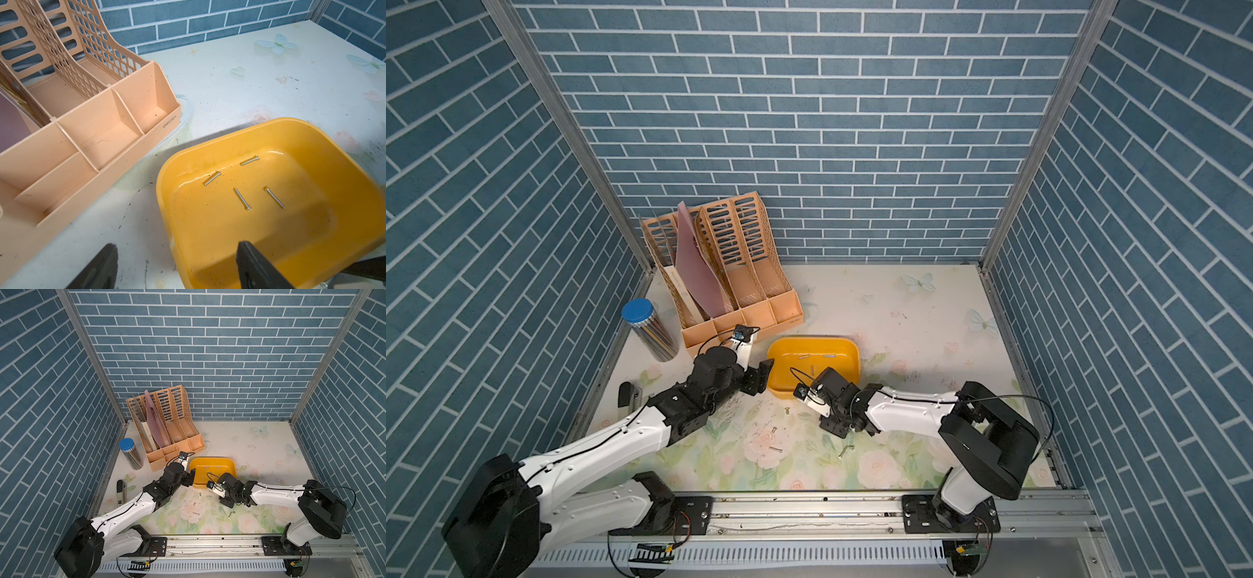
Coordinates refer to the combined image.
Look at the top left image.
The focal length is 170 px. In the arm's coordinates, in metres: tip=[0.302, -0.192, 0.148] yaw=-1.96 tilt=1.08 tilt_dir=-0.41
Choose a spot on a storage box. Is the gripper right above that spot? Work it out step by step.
Storage box: at (360, 196)
Spot straight below the gripper: (175, 255)
Gap right in the image ≈ 0.226 m
Gap up in the image ≈ 0.058 m
Image right, in the arm's axes = (cos(yaw), sin(yaw)) = (cos(-1.96), sin(-1.96)) = (-0.379, -0.925)
Image up, in the arm's axes = (-sin(yaw), cos(yaw)) = (0.925, -0.379)
Move = gap right × image right + gap up × image up = 0.226 × (-0.379, -0.925) + 0.058 × (0.925, -0.379) = (-0.032, -0.231) m
Goal = tip + move = (0.302, -0.192) + (-0.032, -0.231) = (0.270, -0.423) m
Length of the move = √((-0.032)² + (-0.231)²) = 0.233 m
Lined up (within 0.02 m)? 0.233 ≥ 0.02, so no
